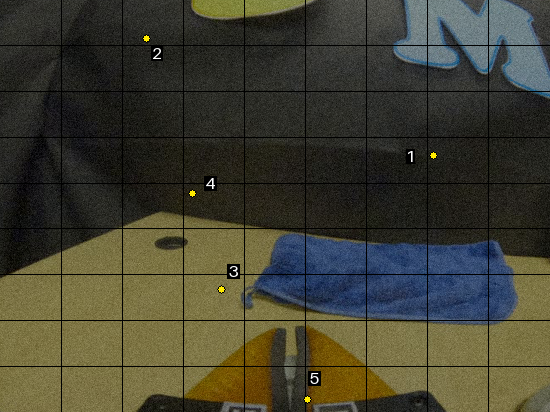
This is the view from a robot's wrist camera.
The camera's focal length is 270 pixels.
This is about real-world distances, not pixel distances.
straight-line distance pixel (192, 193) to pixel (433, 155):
19.7 inches.
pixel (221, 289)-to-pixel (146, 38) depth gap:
6.1 inches.
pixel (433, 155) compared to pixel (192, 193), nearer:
Pixel (433, 155).
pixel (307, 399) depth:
2.9 inches.
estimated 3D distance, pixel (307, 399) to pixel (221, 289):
10.3 inches.
